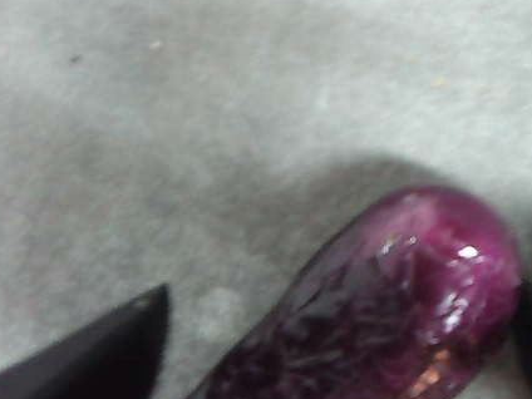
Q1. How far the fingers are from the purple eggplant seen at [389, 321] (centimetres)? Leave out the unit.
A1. 2.6

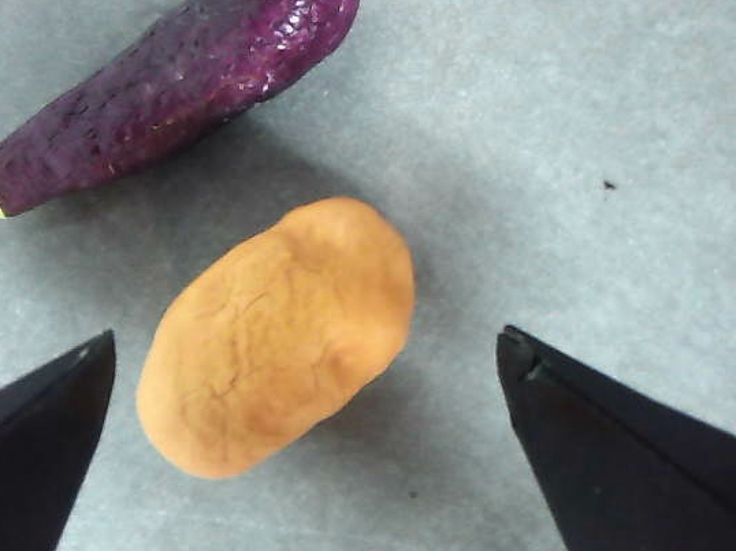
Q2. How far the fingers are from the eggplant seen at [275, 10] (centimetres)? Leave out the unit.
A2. 10.8

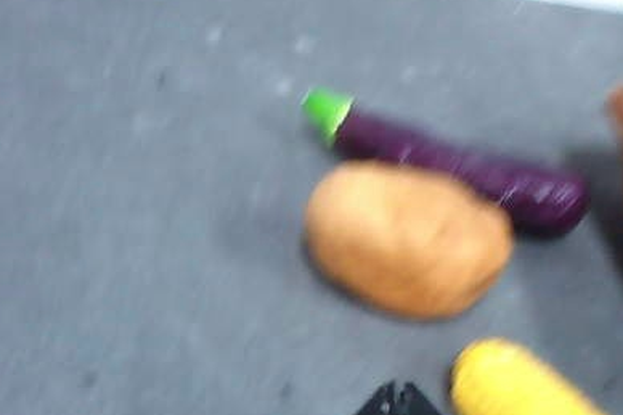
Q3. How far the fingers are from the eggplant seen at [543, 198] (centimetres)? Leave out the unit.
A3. 27.5

